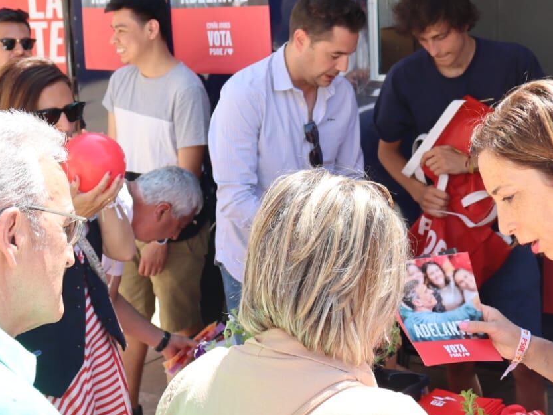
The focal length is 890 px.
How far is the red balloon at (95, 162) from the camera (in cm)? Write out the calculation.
Edges: (85, 131), (85, 193)
Actual size ~ 19.0 cm
Apparent size = 193 - 131 = 62 px
Depth = focal length * actual size / apparent size = 890 * 19.0 / 62 = 272.7 cm
